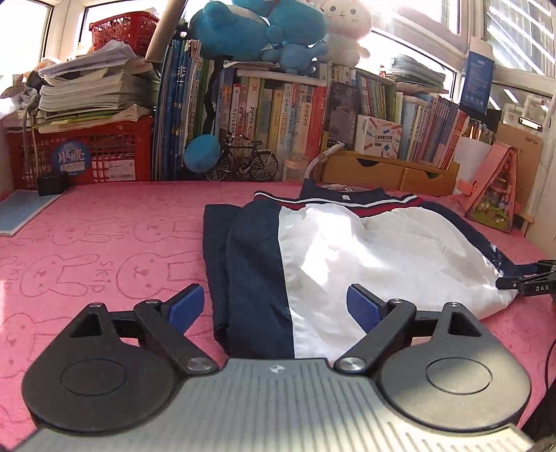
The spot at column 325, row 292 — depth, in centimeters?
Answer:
~22.3 centimeters.
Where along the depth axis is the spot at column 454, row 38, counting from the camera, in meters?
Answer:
~0.611 meters.
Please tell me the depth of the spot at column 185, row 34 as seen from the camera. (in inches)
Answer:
~16.0 inches.
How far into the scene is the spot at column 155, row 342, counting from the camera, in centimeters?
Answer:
~6.8 centimeters.
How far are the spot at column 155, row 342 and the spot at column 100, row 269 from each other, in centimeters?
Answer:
~22.3 centimeters.
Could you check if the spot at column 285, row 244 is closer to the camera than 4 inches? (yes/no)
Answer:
No.
